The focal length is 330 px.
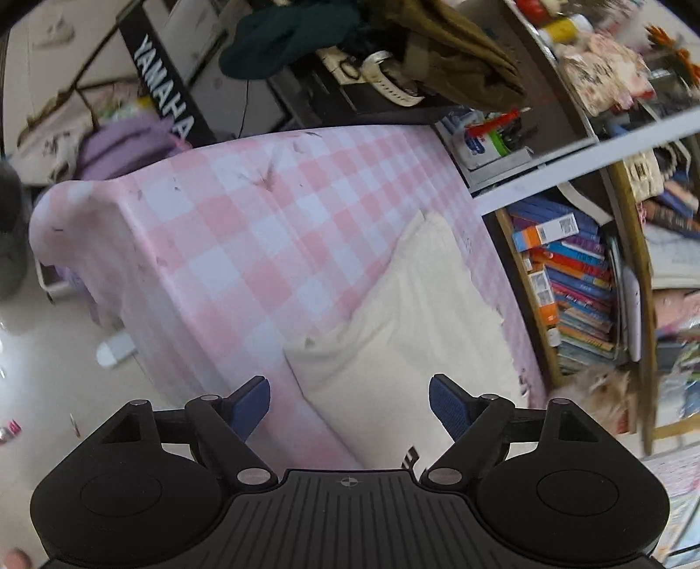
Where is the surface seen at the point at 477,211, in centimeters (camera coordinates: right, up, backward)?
(25.0, 17.5, -59.6)

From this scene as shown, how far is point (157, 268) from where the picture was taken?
144mm

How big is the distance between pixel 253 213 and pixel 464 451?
0.18m

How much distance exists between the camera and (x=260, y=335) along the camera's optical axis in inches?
7.16

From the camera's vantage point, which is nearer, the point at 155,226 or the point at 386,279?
the point at 155,226

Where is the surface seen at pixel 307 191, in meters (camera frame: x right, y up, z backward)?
(-0.034, 0.084, -0.242)

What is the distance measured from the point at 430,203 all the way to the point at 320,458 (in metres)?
0.35

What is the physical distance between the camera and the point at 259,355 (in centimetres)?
17.8

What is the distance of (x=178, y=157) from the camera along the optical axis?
0.535 feet

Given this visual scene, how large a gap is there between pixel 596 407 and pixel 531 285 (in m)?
0.32

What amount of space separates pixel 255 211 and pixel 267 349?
0.09 m

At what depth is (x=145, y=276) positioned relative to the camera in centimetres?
15.1

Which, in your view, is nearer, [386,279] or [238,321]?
[238,321]

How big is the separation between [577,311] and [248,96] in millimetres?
1024

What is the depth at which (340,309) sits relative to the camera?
0.24 m

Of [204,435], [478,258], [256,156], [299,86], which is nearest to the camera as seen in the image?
[204,435]

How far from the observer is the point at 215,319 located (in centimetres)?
16.3

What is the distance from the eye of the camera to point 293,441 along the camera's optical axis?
178 millimetres

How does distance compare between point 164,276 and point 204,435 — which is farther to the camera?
point 164,276

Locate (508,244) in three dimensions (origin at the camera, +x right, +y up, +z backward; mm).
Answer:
(345, 121, -649)

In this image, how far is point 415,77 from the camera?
338 mm

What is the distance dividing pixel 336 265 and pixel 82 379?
0.75 meters

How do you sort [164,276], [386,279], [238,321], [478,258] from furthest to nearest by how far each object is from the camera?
[478,258] → [386,279] → [238,321] → [164,276]
